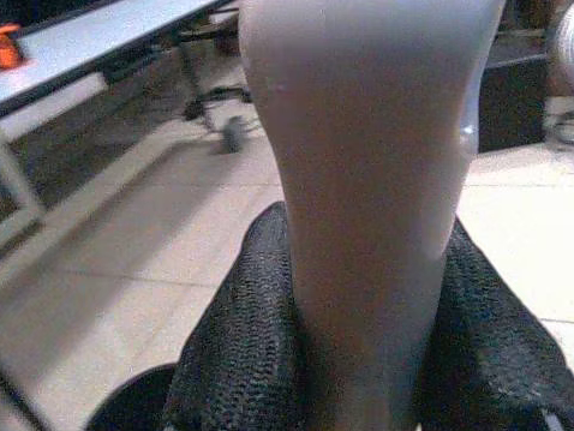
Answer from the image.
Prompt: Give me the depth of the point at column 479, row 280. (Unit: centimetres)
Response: 6.9cm.

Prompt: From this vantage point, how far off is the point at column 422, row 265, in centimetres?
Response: 5.5cm.

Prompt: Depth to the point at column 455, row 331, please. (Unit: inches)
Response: 2.5in.

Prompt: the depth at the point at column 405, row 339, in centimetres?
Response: 6.0cm.

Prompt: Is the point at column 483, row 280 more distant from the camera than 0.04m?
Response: Yes.

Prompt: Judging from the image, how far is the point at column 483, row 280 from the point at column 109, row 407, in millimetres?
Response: 790mm.

